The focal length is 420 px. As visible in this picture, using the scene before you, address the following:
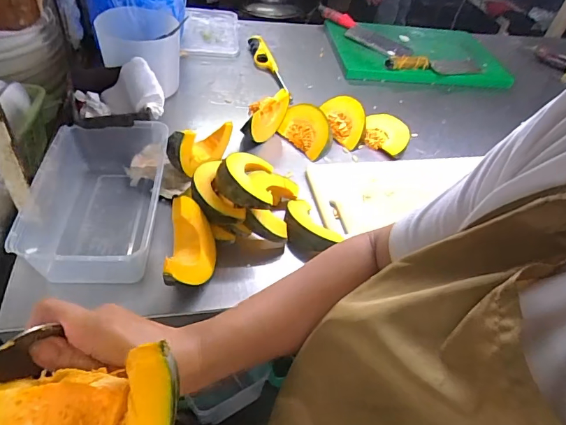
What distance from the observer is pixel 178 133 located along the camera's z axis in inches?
24.56

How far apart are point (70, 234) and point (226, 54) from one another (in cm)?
68.0

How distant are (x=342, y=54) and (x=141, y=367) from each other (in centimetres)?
103.0

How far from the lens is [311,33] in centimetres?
122.3

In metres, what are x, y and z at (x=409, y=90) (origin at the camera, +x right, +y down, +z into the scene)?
(0.320, -0.308, 1.055)

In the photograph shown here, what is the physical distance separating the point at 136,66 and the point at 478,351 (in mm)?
737

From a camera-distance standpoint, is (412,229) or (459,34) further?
(459,34)

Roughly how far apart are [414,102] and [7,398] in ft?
3.263

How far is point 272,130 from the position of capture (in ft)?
2.662

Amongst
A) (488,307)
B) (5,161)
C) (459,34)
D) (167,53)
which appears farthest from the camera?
(459,34)

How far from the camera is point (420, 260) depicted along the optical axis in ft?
0.930

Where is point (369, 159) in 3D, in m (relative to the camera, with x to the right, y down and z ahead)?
(0.166, -0.101, 0.804)

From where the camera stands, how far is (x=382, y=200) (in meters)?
0.707

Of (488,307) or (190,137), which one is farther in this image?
(190,137)

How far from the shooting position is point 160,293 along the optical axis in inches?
21.69

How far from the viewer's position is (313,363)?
0.984ft

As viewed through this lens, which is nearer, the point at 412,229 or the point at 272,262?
the point at 412,229

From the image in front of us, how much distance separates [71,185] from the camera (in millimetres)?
658

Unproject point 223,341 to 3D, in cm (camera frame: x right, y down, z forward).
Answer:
(-4.5, 9.8, 31.8)

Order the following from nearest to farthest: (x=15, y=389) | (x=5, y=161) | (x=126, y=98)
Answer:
(x=15, y=389)
(x=5, y=161)
(x=126, y=98)

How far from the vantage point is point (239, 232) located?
0.609 metres

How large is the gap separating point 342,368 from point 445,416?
90mm

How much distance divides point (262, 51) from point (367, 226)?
0.593 metres
